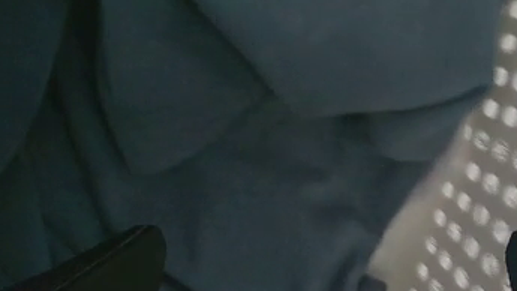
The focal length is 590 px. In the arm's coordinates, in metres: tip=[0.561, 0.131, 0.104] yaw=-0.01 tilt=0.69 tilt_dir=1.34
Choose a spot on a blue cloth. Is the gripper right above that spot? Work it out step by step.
Blue cloth: at (206, 23)
Spot straight below the gripper: (303, 189)
Gap right in the image ≈ -0.031 m
Gap up in the image ≈ 0.055 m
Image right, in the arm's axes = (cos(yaw), sin(yaw)) = (cos(-0.01), sin(-0.01)) = (1.000, -0.010)
Image up, in the arm's axes = (-sin(yaw), cos(yaw)) = (0.010, 1.000)
Move = gap right × image right + gap up × image up = -0.031 × (1.000, -0.010) + 0.055 × (0.010, 1.000) = (-0.030, 0.055) m
New position = tip + move = (0.561, 0.131) + (-0.030, 0.055) = (0.531, 0.186) m
Distance to move = √((-0.030)² + 0.055²) = 0.063 m
Lined up (within 0.02 m)? 0.063 ≥ 0.02, so no
